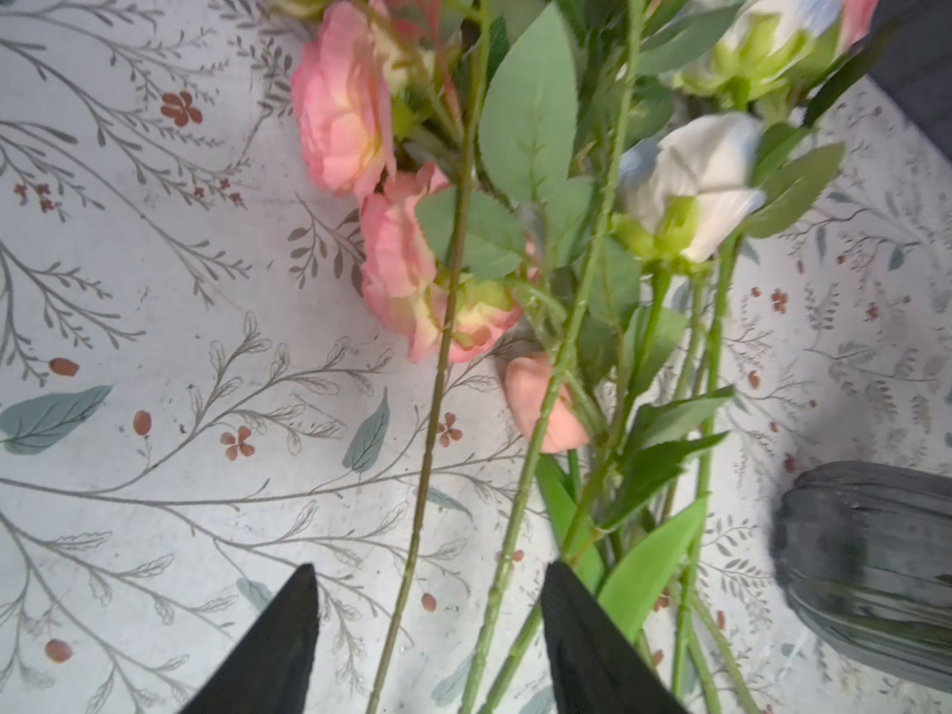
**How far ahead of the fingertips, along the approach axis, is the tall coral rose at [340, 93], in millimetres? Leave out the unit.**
88

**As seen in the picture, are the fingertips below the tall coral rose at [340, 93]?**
yes

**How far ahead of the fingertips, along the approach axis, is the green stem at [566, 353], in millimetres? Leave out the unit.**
70

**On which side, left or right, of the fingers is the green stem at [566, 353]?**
right

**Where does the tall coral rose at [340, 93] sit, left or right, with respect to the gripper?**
left

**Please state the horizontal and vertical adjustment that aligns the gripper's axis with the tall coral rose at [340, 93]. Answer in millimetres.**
left 27 / up 101

